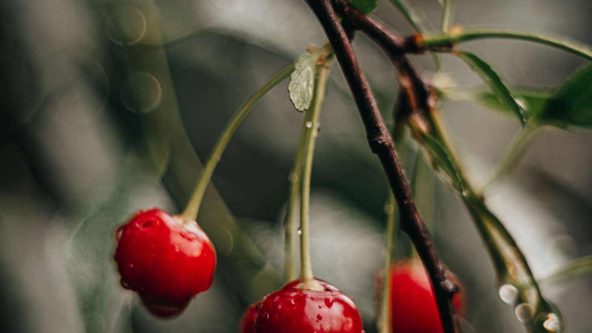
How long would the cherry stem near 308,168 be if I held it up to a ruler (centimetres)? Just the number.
3.9

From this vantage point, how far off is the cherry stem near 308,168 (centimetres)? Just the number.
11.3

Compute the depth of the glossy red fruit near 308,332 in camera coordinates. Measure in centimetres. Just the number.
10.4

